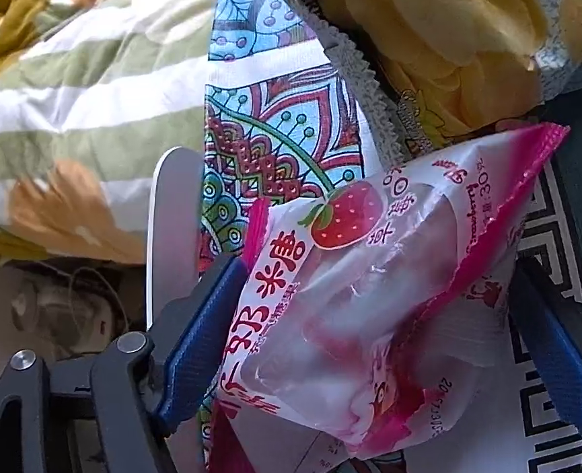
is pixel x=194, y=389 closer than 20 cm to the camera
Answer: yes
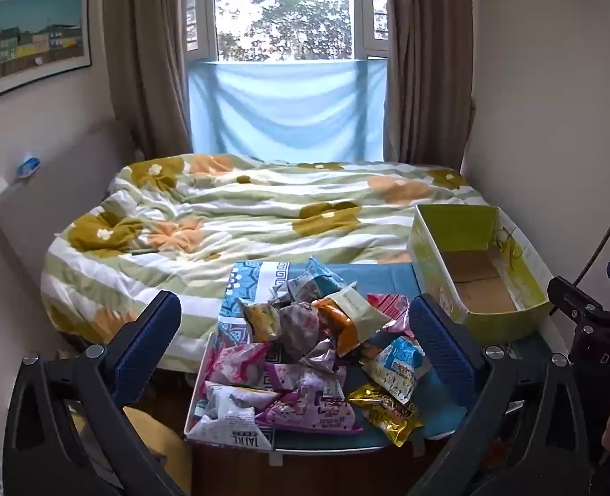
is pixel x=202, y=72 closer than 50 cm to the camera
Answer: no
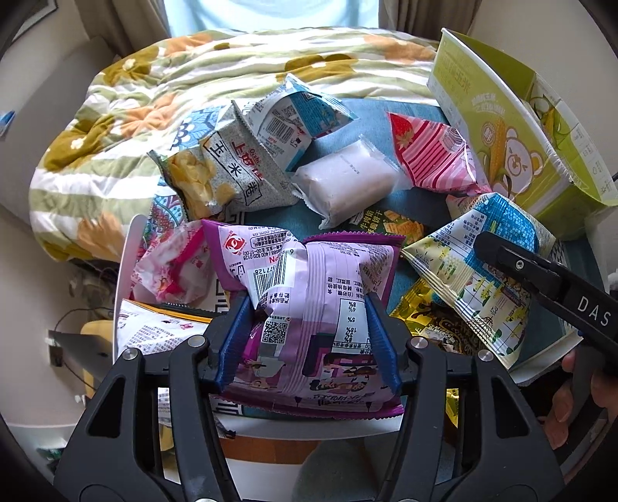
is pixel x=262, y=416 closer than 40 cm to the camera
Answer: yes
